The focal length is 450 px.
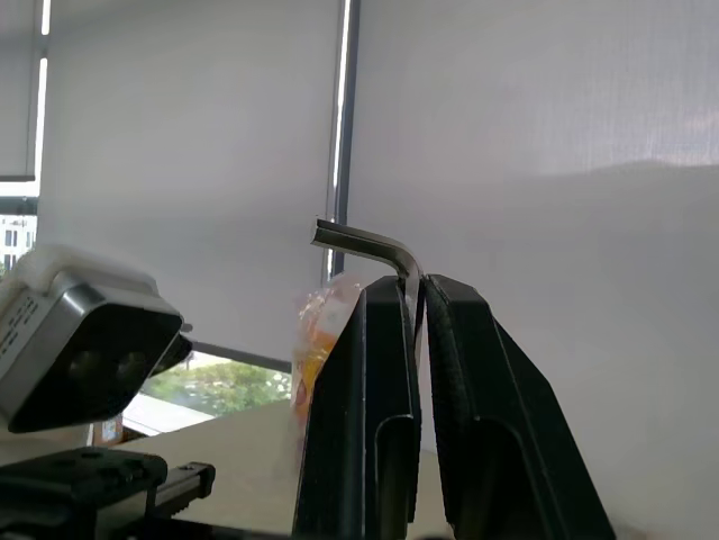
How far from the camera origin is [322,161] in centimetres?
83.1

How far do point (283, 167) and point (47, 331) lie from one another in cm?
78.2

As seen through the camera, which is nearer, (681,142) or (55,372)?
(55,372)

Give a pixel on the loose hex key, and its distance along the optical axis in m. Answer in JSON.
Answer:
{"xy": [366, 241], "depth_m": 0.097}

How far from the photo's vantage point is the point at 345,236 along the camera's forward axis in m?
0.10

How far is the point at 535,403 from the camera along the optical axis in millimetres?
63

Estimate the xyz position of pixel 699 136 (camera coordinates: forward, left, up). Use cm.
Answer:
(51.6, -40.8, 15.8)

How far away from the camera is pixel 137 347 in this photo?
5.24 inches

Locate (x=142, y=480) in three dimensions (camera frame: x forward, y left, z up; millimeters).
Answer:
(128, 62, -62)

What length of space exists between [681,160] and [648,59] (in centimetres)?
13.4

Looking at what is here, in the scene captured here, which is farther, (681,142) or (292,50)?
(292,50)

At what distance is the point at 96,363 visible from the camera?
0.12m

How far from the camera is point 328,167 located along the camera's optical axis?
82.6cm

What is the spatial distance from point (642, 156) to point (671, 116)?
0.177 ft

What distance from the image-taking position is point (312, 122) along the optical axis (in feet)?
2.75

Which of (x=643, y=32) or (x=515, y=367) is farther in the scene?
(x=643, y=32)

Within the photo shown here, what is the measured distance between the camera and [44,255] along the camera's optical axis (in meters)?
0.12

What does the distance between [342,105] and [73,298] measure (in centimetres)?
77.0
